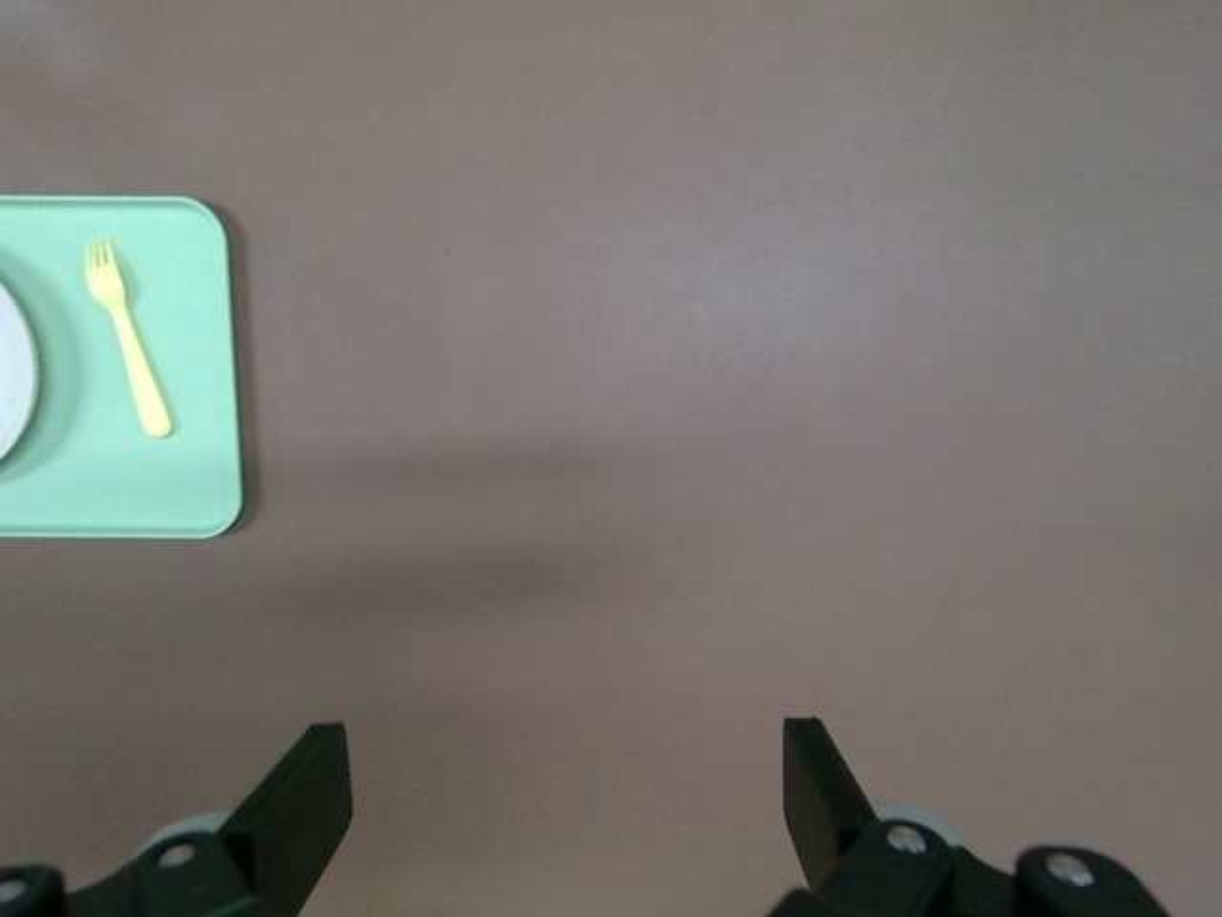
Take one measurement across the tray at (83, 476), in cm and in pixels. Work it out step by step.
Actual span: about 26.7 cm
Opposite edges: (121, 197), (121, 535)
Apparent span = 535 - 197 = 338 px
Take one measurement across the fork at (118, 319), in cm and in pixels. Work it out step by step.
Actual span: about 15.5 cm
Opposite edges: (93, 243), (156, 435)
Apparent span = sqrt((156 - 93)^2 + (435 - 243)^2) = 202 px
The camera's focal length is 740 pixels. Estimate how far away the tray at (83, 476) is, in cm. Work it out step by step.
Depth = focal length * actual span / apparent span = 740 * 26.7 / 338 = 58.5 cm
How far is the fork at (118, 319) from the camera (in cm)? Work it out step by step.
Depth = focal length * actual span / apparent span = 740 * 15.5 / 202 = 56.8 cm
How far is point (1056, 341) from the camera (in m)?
0.572
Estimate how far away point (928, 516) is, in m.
0.591
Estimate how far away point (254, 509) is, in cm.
59.7
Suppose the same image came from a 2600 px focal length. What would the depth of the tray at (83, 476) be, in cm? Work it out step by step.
Depth = focal length * actual span / apparent span = 2600 * 26.7 / 338 = 205.4 cm
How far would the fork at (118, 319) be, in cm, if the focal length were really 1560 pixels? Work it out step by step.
Depth = focal length * actual span / apparent span = 1560 * 15.5 / 202 = 119.7 cm
